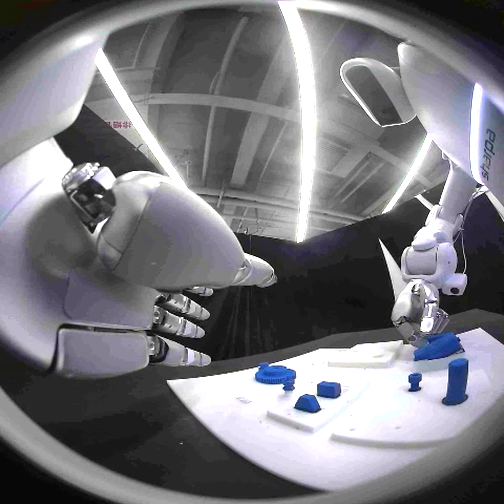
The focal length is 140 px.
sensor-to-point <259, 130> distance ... 1.43 m.
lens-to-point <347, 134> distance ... 1.61 m.
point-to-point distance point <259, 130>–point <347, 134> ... 1.19 m.
